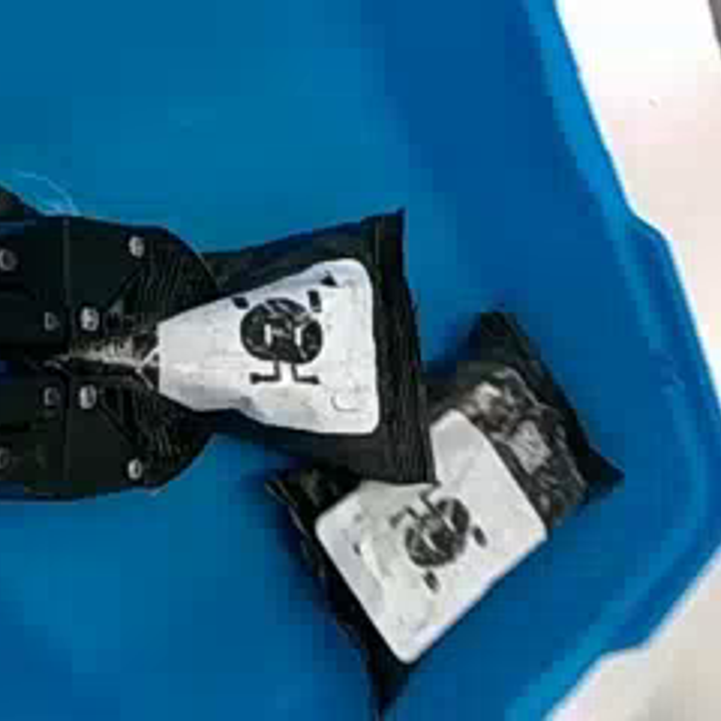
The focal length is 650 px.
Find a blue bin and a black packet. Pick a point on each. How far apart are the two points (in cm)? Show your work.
Blue bin: pixel (241, 124), depth ≈ 21.2 cm
Black packet: pixel (446, 533), depth ≈ 21.4 cm
Offset in the image plane ≈ 15.0 cm
Depth offset = 21.4 - 21.2 = 0.2 cm
Straight-line distance = sqrt(offset in the image plane^2 + depth offset^2) = sqrt(15.0^2 + 0.2^2) = 15.0 cm
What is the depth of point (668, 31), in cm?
32.9
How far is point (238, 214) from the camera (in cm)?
21.2
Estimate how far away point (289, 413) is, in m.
0.168
